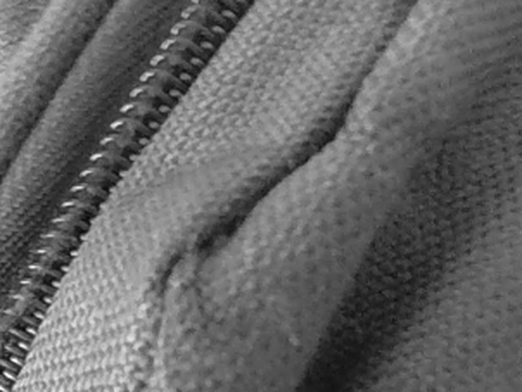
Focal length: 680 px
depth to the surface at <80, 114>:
69 millimeters
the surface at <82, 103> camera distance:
69 millimeters
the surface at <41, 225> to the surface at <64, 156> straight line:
8 millimeters
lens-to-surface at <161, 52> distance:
70 millimeters
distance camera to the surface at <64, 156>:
69 millimeters
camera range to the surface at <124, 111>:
69 millimeters
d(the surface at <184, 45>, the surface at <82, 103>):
12 millimeters
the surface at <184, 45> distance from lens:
69 millimeters
